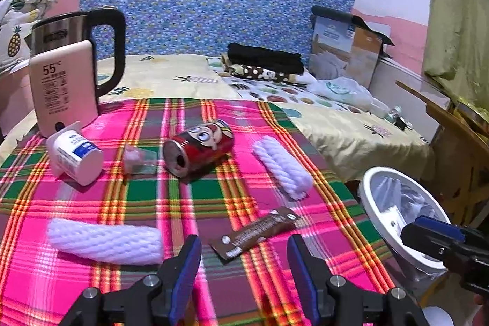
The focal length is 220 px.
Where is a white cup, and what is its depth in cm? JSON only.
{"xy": [75, 158], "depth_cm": 18.1}
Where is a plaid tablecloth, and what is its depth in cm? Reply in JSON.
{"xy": [149, 194], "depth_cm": 22.2}
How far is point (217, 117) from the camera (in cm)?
38.6
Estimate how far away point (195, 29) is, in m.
1.06
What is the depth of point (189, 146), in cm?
22.8
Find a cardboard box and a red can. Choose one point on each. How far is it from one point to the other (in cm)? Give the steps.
Cardboard box: at (344, 44), depth ≈ 97.8 cm
Red can: at (198, 152), depth ≈ 23.4 cm
Difference across the image ≈ 102.2 cm
Depth difference = 97.8 − 23.4 = 74.4 cm
Distance = √(difference across the image² + depth difference²) = √(102.2² + 74.4²) = 126.4 cm
